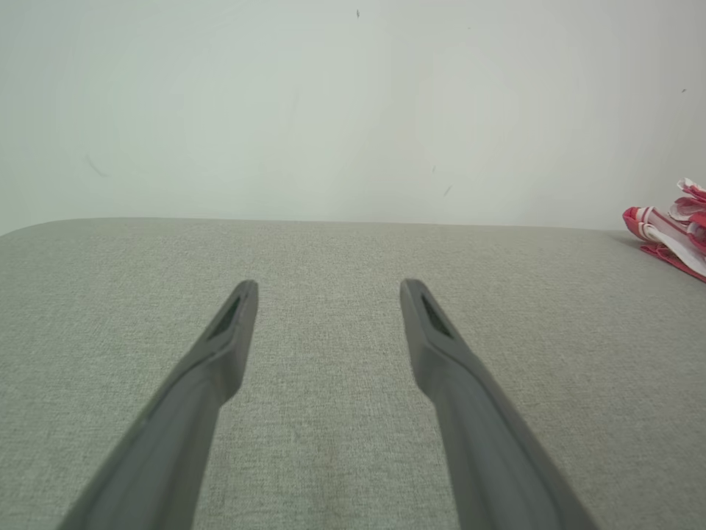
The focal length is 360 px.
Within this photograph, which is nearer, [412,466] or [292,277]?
[412,466]

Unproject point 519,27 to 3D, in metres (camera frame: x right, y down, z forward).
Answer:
(0.226, -0.324, 0.489)

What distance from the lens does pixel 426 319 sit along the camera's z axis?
0.09 m

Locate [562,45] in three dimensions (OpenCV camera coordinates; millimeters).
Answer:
(296, -310, 510)

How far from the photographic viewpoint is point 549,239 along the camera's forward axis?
438 mm

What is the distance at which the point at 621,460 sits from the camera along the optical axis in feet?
0.64

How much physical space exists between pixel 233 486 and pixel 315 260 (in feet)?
0.64

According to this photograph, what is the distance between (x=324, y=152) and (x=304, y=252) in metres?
0.24

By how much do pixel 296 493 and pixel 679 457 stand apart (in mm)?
205

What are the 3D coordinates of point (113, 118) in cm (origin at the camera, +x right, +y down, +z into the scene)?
(-32.7, -20.0, 45.1)

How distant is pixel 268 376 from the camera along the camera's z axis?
20.8cm

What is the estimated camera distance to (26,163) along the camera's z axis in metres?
0.46

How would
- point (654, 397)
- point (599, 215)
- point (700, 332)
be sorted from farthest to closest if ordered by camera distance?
point (599, 215) > point (700, 332) > point (654, 397)

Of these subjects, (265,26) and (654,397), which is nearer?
(654,397)

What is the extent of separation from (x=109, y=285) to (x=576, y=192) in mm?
691

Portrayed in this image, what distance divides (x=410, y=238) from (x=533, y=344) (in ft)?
0.57

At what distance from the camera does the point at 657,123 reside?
59.3 cm

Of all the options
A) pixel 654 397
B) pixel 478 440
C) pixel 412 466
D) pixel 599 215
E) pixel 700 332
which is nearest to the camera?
pixel 478 440

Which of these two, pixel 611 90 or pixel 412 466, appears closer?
pixel 412 466

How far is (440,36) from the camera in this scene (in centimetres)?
47.7

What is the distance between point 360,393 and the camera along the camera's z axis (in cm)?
20.6

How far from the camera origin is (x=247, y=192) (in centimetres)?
53.2

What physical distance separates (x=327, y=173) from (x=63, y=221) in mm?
347
